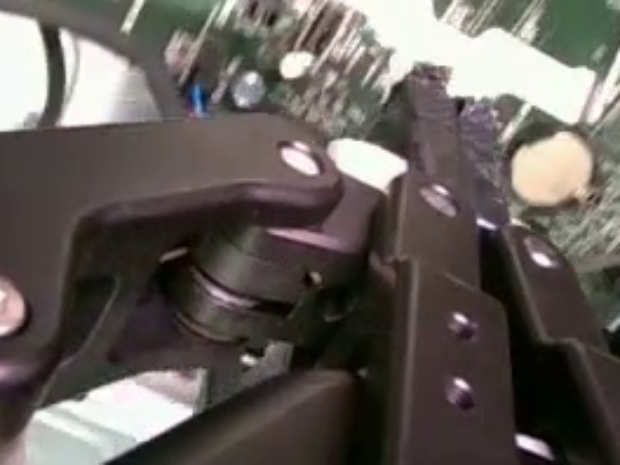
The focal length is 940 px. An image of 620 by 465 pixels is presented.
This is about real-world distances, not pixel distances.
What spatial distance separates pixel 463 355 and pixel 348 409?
1.2 cm

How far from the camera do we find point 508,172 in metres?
0.22

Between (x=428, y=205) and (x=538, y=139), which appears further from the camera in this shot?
(x=538, y=139)

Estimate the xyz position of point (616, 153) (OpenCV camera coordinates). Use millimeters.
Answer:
(74, -19, 221)

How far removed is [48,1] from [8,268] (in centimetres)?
14.8

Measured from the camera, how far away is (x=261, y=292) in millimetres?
113

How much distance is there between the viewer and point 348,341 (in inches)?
4.12

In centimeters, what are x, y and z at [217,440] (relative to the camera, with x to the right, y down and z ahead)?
(-0.7, 1.7, 7.5)

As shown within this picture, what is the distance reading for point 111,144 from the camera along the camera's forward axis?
0.10m

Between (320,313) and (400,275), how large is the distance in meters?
0.02

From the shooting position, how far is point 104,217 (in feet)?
0.29

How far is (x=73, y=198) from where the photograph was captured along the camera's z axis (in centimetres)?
8.8

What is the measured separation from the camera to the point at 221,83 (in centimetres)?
21.9

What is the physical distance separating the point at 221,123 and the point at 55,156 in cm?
2.7

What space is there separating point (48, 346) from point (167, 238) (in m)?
0.03

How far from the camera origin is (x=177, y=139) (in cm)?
10.7

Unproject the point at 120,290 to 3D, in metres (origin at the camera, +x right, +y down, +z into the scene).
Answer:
(-0.020, 0.006, 0.100)

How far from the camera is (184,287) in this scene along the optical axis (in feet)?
0.36

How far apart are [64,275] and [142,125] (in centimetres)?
3.1
